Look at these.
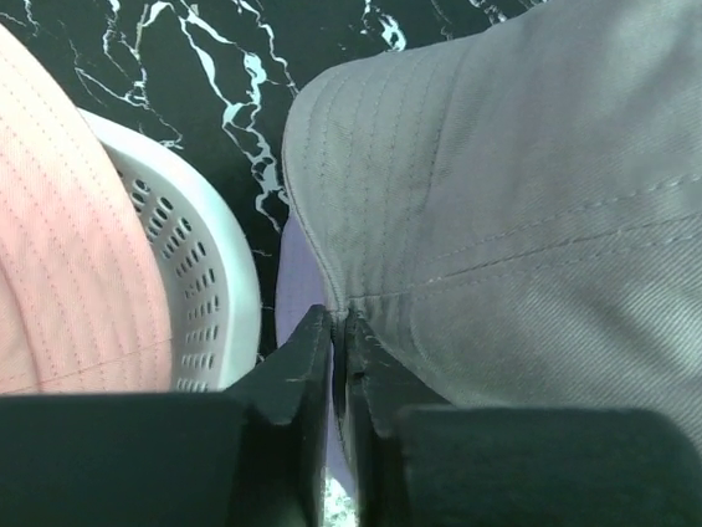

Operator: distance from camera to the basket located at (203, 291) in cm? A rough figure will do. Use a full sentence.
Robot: Relative to the camera, the basket located at (203, 291) sits at a depth of 20 centimetres.
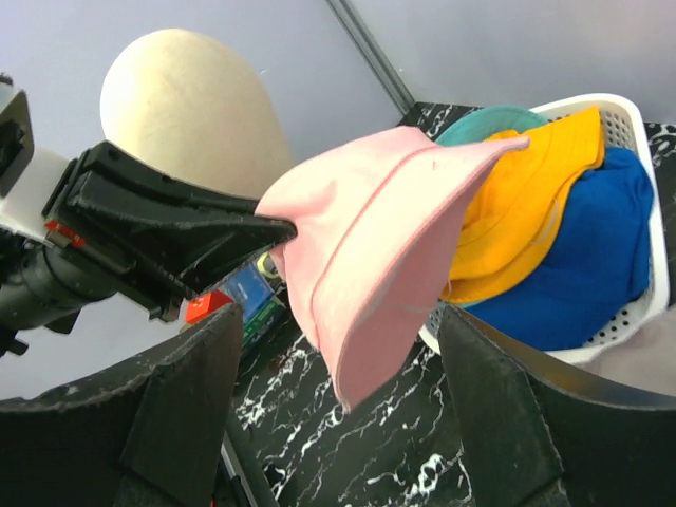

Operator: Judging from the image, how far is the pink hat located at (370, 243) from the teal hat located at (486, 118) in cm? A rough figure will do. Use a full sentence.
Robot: A straight line from the pink hat located at (370, 243) to the teal hat located at (486, 118) would be 38 centimetres long.
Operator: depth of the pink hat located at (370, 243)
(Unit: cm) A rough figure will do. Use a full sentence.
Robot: Seen from the camera, the pink hat located at (370, 243) lies at a depth of 22 centimetres.
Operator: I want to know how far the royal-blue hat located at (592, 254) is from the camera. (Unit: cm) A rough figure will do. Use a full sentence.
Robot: The distance between the lens and the royal-blue hat located at (592, 254) is 40 centimetres.
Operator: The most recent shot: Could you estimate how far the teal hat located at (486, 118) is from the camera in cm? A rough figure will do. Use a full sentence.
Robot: The teal hat located at (486, 118) sits 52 centimetres from the camera.
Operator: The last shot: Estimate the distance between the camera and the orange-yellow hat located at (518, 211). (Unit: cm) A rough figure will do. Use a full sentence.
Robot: The orange-yellow hat located at (518, 211) has a depth from the camera of 45 centimetres.
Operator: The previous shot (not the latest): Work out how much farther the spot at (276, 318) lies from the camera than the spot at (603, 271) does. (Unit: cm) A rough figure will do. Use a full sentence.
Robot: The spot at (276, 318) sits deeper in the scene than the spot at (603, 271), by 17 centimetres.
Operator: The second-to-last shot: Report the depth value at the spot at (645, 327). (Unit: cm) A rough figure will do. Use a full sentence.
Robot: In camera coordinates, the spot at (645, 327) has a depth of 9 centimetres.
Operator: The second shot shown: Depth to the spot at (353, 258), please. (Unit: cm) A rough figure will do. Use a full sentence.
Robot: From where the picture was taken, the spot at (353, 258) is about 22 centimetres away.
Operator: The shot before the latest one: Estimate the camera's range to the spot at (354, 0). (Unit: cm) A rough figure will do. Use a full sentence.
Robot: The spot at (354, 0) lies at roughly 33 centimetres from the camera.
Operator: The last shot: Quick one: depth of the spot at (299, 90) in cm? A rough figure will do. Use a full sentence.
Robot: Measured from the camera, the spot at (299, 90) is 79 centimetres away.
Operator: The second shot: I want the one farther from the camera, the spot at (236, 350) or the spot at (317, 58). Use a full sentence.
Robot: Looking at the spot at (236, 350) and the spot at (317, 58), the one further back is the spot at (317, 58).
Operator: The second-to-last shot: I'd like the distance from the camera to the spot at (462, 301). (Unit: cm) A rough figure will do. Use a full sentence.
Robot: The distance between the lens and the spot at (462, 301) is 13 centimetres.
